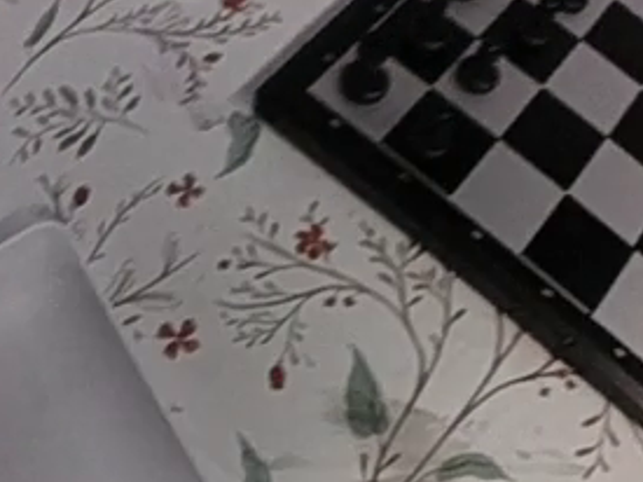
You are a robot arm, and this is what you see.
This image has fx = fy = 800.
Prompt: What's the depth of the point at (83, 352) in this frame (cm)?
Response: Looks like 26.0 cm.

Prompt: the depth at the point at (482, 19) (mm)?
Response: The camera is 304 mm from the point at (482, 19).

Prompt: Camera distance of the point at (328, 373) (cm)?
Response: About 26.7 cm from the camera.

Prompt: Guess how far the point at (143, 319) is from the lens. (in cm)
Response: 26.8 cm, roughly.

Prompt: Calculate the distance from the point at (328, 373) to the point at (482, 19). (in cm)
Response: ~15.0 cm

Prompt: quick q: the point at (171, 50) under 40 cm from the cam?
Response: yes

